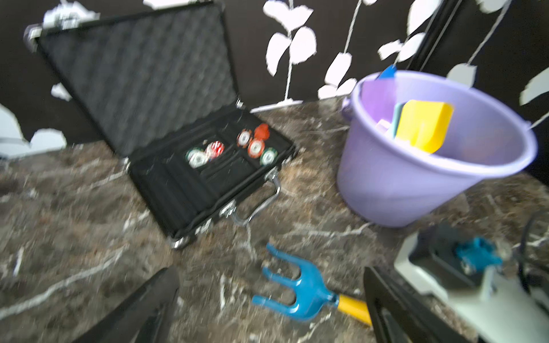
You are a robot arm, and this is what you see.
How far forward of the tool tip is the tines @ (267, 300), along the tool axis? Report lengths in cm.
approximately 9.6 centimeters
